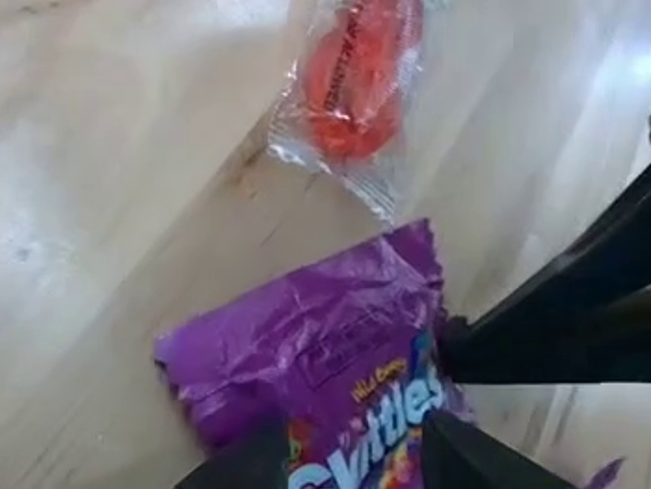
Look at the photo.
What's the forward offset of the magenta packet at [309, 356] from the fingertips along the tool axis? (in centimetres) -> approx. 0.6 centimetres
